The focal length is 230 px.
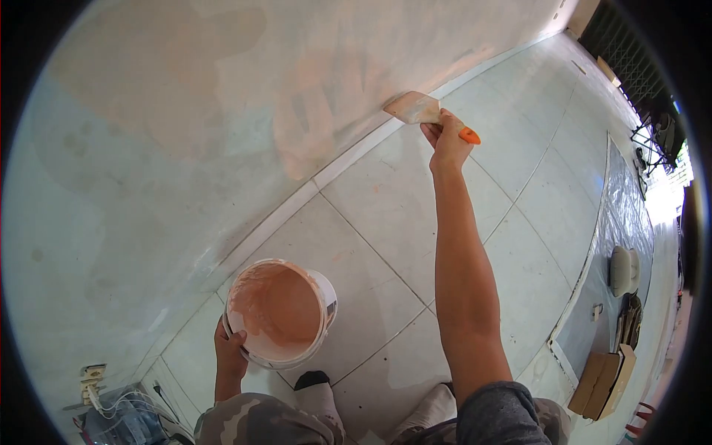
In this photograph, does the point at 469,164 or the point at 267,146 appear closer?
the point at 267,146

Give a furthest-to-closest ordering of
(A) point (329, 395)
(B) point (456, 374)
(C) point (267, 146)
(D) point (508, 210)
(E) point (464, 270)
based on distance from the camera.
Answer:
1. (D) point (508, 210)
2. (A) point (329, 395)
3. (C) point (267, 146)
4. (E) point (464, 270)
5. (B) point (456, 374)

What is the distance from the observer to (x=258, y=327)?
429mm

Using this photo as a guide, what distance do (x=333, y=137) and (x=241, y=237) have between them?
0.287m

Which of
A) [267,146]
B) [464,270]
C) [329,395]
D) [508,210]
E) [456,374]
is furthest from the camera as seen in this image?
[508,210]

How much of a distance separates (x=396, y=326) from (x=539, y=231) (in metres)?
0.524

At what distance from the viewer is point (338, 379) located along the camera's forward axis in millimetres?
490

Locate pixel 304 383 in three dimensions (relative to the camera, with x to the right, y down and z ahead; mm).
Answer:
(-113, 365, 474)

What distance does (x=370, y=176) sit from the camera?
0.588 metres

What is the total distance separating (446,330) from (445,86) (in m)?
0.688

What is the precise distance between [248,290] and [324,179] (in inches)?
12.94

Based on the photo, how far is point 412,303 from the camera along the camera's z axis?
1.701ft

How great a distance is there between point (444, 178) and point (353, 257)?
11.60 inches

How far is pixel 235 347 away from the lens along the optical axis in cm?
32.3

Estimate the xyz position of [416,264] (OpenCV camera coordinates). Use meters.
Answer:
(0.163, 0.069, 0.541)

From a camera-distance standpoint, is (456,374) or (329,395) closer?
(456,374)

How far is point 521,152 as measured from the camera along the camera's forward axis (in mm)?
574

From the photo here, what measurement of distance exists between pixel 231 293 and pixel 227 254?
0.139m

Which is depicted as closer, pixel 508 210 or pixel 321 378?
pixel 321 378

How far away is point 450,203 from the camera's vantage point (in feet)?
1.062

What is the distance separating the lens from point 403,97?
428mm

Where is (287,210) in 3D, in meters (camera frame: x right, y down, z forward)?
(-0.156, -0.064, 0.554)

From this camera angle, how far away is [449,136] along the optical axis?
0.330 meters
